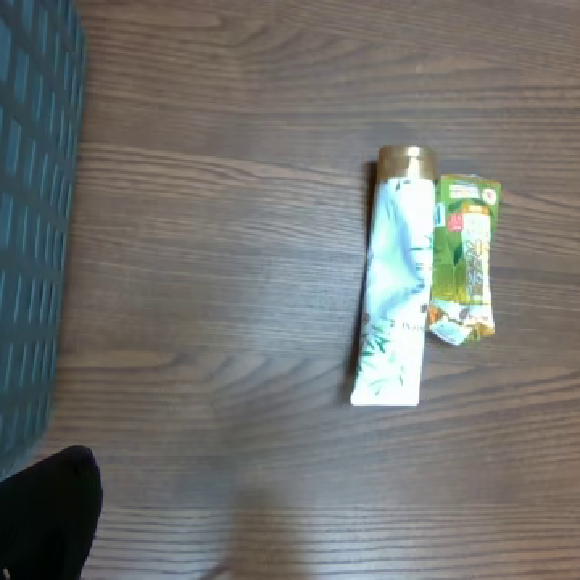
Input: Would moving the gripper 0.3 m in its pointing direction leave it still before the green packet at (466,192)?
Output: yes
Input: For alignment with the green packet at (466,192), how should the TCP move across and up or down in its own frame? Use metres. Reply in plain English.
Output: It's 0.082 m right and 0.045 m down.
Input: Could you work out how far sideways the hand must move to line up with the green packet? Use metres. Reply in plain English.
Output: Roughly 0.082 m right for the green packet.
